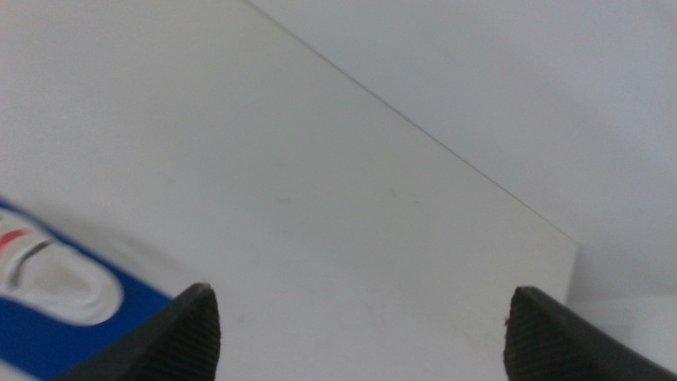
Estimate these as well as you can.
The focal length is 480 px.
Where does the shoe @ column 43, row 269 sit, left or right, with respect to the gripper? Left
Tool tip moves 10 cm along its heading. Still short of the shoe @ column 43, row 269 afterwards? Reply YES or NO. YES
